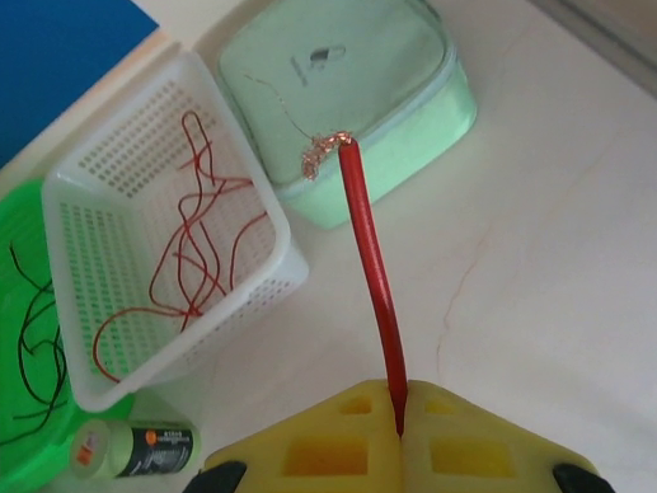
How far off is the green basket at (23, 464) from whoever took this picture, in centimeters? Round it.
47
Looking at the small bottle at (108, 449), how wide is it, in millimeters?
46
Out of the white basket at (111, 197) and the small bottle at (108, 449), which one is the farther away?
white basket
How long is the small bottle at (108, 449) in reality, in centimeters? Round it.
11
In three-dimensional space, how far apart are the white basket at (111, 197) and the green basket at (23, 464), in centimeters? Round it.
33
